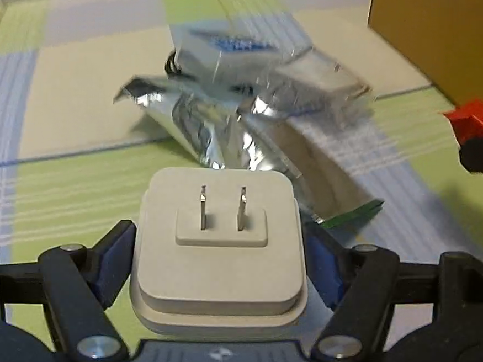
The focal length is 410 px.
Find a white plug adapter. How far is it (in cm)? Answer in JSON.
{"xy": [218, 253], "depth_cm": 11.9}
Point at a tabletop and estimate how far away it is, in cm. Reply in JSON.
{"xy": [8, 120], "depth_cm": 32.3}
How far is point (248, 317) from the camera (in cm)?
11.2
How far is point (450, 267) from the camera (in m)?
0.082
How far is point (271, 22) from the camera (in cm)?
45.5
